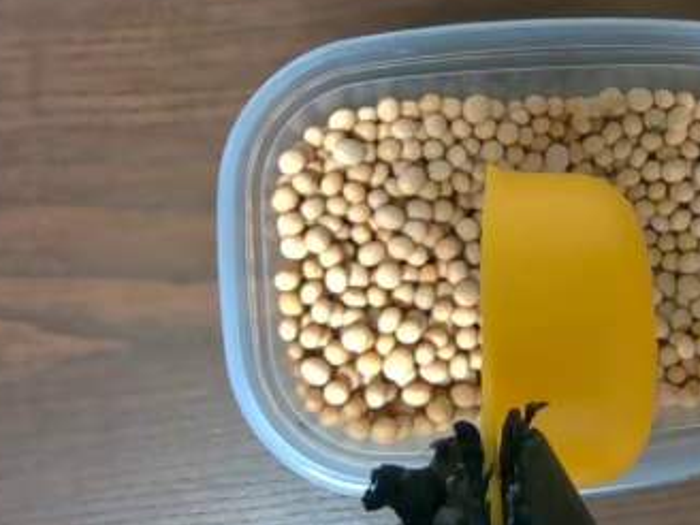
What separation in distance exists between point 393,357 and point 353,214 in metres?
0.040

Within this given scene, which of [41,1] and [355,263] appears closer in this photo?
[355,263]

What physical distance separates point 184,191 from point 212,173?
11mm

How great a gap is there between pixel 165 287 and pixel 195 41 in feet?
0.288

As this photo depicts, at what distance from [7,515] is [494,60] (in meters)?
0.216

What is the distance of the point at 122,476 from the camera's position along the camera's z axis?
0.250 metres

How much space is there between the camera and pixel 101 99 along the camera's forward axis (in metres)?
0.261

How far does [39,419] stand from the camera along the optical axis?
0.255m

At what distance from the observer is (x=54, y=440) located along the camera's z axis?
0.831 ft

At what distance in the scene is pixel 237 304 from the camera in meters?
0.176

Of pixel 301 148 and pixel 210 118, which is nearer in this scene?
pixel 301 148

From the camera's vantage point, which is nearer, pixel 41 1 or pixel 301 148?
pixel 301 148

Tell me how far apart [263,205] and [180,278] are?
7.9 centimetres

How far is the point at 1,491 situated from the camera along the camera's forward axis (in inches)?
10.01

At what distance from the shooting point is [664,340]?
191mm

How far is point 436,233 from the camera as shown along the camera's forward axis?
0.194 m

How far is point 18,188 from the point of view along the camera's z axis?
262 millimetres

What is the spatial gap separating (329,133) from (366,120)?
0.42 inches

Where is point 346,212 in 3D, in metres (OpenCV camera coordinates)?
(0.000, -0.014, 0.192)

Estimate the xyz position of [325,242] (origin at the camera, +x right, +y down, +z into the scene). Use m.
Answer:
(-0.006, -0.006, 0.188)

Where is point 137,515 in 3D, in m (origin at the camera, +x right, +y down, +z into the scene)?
(-0.069, 0.084, 0.248)
